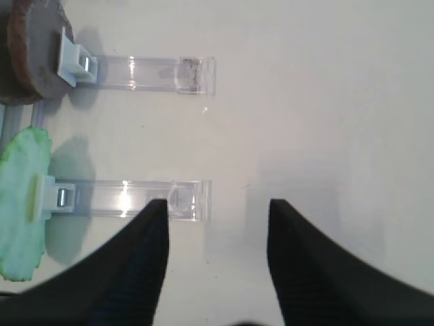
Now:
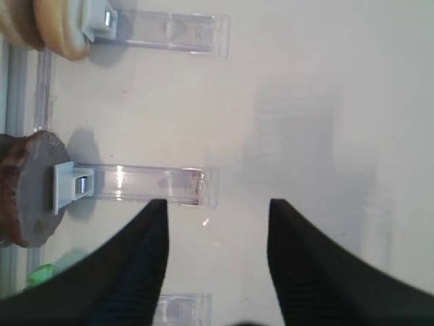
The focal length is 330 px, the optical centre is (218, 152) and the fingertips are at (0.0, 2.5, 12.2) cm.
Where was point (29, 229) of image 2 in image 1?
[34, 65]
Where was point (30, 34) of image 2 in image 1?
out of view
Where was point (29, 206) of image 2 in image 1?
[36, 43]
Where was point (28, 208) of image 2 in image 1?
[35, 43]
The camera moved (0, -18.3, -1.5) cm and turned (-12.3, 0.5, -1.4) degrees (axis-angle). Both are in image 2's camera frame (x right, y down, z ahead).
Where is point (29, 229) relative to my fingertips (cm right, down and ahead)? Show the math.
Match in image 1: (34, 65)
Lens distortion: small
Corrected for the turn = (34, 65) rotated by (12.3, -0.5, 1.4) degrees = (17, -22)
Parallax in y = -22 − 229 = -251 px
Pixels from centre = -22 − 152 = -174 px
Depth = (focal length × move down − pixels from centre × move ahead) / parallax = (330 × (-18.3) − (-174) × (-1.5)) / (-251) = (-6039 − 261) / (-251) = -6300 / (-251) = 25.1 cm
Right of the camera ≈ -14.2 cm
Down from the camera ≈ 5.8 cm
From the fingertips = (right, down, depth) − fingertips = (-14.2, 5.8, 25.1) − (0.0, 2.5, 12.2) = (-14.2, 3.3, 12.9) cm
Is that point where the fingertips would close? no
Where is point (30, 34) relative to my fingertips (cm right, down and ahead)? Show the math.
Match in image 1: out of view, so can't triangulate
Estimated depth ≈ 24.9 cm
Right of the camera = (x − centre x) × depth / focal length = (30 − 218) × 24.9 / 330 = -14.2 cm
Down from the camera = (y − centre y) × depth / focal length = (34 − 152) × 24.9 / 330 = -8.9 cm
From the fingertips = (right, down, depth) − fingertips = (-14.2, -8.9, 24.9) − (0.0, 2.5, 12.2) = (-14.2, -11.4, 12.7) cm
Is that point where the fingertips would close? no
